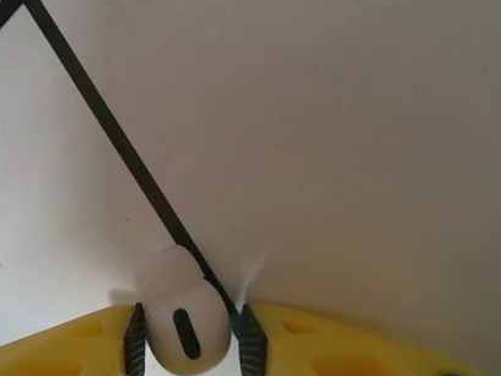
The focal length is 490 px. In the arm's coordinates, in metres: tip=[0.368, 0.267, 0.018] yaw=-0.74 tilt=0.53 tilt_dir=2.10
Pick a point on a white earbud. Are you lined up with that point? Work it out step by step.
White earbud: pixel (187, 318)
Where the gripper would land: (195, 327)
Error right in the picture ≈ 0.002 m
Error up in the picture ≈ 0.007 m
Picture right, in the arm's axes = (cos(yaw), sin(yaw)) = (cos(-0.74), sin(-0.74)) = (0.738, -0.674)
Picture up, in the arm's axes = (-sin(yaw), cos(yaw)) = (0.674, 0.738)
Move = error right · picture right + error up · picture up = 0.002 · (0.738, -0.674) + 0.007 · (0.674, 0.738) = (0.006, 0.004) m
Target = tip + move = (0.368, 0.267) + (0.006, 0.004) = (0.374, 0.271) m
Length of the move = √(0.006² + 0.004²) = 0.007 m
Lined up (within 0.02 m)? 0.007 < 0.02, so yes
